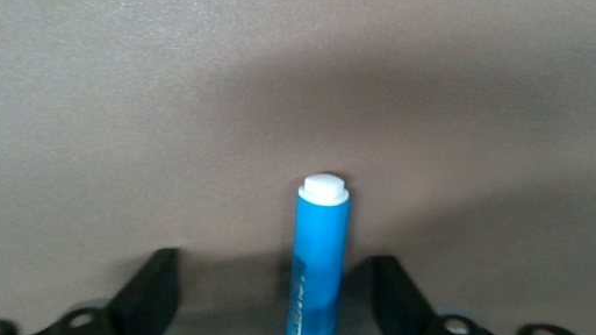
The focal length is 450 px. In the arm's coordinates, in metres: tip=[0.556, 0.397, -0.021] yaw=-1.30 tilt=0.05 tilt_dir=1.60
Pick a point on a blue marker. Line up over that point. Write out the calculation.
Blue marker: at (317, 280)
Spot straight below the gripper: (281, 270)
Gap right in the picture ≈ 0.014 m
Gap up in the picture ≈ 0.009 m (as if seen from straight overhead; perspective puts the point's pixel below the landing spot)
Picture right, in the arm's axes = (cos(yaw), sin(yaw)) = (cos(-1.30), sin(-1.30)) = (0.267, -0.964)
Picture up, in the arm's axes = (-sin(yaw), cos(yaw)) = (0.964, 0.267)
Move = gap right × picture right + gap up × picture up = 0.014 × (0.267, -0.964) + 0.009 × (0.964, 0.267) = (0.012, -0.011) m
New position = tip + move = (0.556, 0.397) + (0.012, -0.011) = (0.568, 0.386) m
Distance to move = √(0.012² + (-0.011)²) = 0.016 m
Lined up already (within 0.02 m)? 0.016 < 0.02, so yes
